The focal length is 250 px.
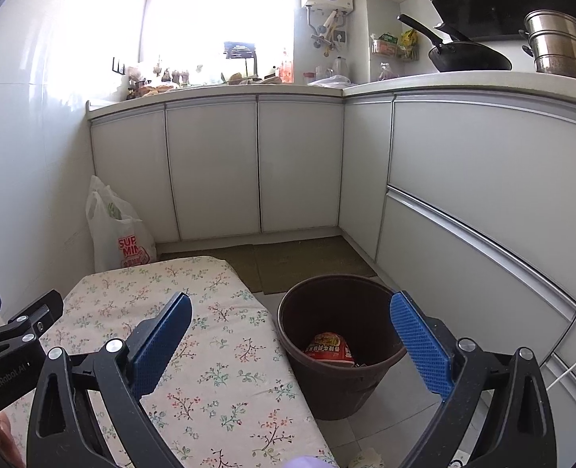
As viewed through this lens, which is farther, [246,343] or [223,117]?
[223,117]

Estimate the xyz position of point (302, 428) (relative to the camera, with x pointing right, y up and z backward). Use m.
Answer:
(0.018, -0.265, -0.255)

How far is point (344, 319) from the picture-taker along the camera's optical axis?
56.8 cm

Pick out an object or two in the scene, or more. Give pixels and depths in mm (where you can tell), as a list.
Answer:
- steel pot [567,47]
- black wok [463,57]: 474 mm
- red instant-noodle cup [328,349]: 525 mm

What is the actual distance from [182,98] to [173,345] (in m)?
1.05

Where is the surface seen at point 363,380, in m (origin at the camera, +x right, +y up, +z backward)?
(0.119, -0.232, -0.326)

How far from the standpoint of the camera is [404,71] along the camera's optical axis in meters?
1.15

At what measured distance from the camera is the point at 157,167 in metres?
0.95

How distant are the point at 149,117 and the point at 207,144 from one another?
0.30 m

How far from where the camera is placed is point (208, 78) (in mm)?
1305

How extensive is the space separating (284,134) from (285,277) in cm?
61.7

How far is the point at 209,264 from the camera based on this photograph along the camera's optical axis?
0.64m

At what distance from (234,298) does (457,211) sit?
566 millimetres

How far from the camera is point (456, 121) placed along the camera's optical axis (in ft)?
1.45

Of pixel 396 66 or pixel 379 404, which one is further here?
pixel 396 66

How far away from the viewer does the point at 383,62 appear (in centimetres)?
111.4

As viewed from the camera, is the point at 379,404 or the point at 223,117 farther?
the point at 223,117

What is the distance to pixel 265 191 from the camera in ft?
3.67
